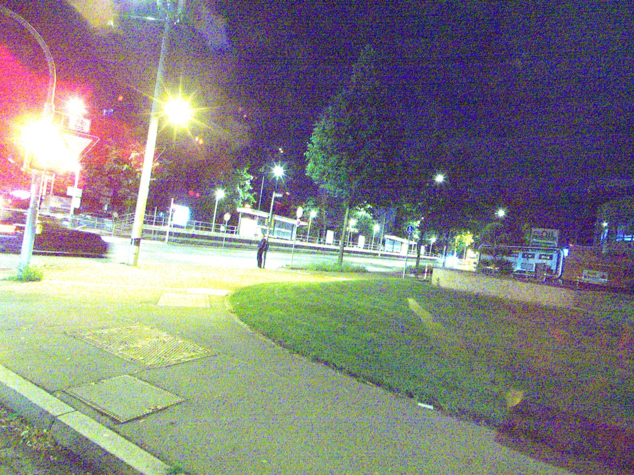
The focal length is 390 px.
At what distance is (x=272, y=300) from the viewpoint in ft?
26.4

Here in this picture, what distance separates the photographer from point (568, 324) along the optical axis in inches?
230

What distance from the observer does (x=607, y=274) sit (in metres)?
52.9

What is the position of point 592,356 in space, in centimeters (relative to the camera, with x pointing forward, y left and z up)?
(484, -355, -147)

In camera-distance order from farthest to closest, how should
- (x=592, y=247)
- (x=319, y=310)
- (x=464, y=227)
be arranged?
(x=592, y=247)
(x=464, y=227)
(x=319, y=310)

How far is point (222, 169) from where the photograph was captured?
56.6 meters

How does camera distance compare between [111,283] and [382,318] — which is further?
[111,283]

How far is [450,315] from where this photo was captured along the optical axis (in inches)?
244

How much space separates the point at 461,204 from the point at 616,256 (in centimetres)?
3475

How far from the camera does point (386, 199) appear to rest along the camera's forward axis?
2660 centimetres

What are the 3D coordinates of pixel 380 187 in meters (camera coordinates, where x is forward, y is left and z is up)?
(23.33, -3.80, 2.85)

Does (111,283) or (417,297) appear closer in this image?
(417,297)

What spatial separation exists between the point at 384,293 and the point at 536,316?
8.87 ft

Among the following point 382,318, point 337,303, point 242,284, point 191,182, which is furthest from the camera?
point 191,182

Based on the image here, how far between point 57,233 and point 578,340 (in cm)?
1607

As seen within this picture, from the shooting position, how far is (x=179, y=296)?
327 inches

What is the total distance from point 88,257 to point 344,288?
1151 centimetres

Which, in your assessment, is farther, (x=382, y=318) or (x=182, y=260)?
(x=182, y=260)

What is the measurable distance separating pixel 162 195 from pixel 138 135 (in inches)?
1256

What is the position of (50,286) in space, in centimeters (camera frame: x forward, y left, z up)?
(827, 547, -97)

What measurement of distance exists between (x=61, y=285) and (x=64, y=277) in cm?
109

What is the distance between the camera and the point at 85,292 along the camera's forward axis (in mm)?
7788

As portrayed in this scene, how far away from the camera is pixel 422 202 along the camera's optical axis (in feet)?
119
